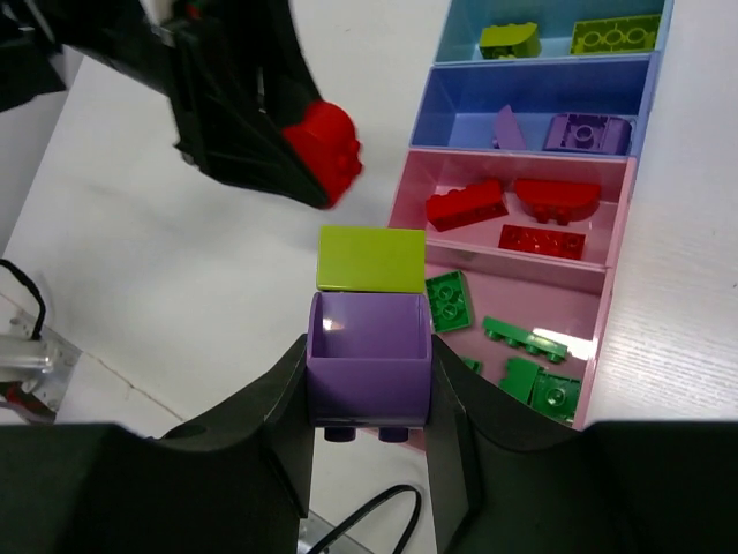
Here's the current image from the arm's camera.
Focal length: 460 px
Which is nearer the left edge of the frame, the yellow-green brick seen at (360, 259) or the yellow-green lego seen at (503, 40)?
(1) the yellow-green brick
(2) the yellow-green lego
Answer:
(1) the yellow-green brick
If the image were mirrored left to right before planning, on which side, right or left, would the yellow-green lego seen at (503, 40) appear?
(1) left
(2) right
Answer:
(1) left
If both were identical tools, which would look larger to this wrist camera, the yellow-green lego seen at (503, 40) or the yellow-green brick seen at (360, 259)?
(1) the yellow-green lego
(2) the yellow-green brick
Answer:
(2) the yellow-green brick
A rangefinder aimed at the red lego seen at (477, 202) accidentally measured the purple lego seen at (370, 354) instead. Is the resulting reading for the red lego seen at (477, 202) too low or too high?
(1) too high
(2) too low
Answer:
(2) too low
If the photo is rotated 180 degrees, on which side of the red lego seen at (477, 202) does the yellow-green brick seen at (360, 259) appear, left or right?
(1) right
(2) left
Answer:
(1) right
